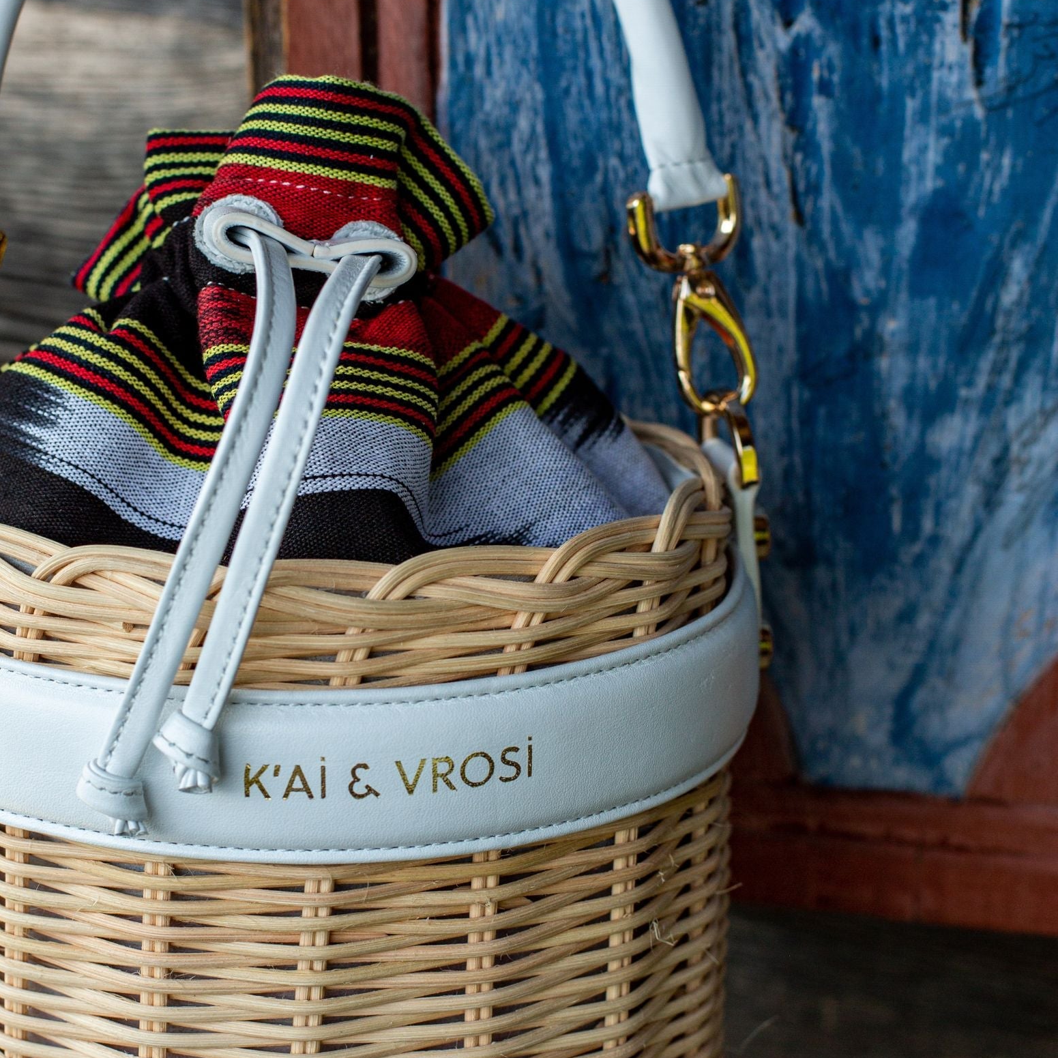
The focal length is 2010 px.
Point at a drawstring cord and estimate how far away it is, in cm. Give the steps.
Location: (224, 502)
Endpoints: (129, 838), (347, 228)
Span in pixels = √((347 − 129)² + (838 − 228)²) = 648 px
Actual span ≈ 11.8 cm
Distance from the camera = focal length × actual span ÷ span in pixels = 2010 × 11.8 ÷ 648 = 36.6 cm
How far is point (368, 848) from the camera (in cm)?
38.0
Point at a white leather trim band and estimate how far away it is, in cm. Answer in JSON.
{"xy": [343, 734], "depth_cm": 37.4}
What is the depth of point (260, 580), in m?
0.365
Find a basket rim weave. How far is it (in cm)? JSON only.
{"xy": [326, 591], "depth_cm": 37.8}
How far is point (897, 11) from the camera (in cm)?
50.8
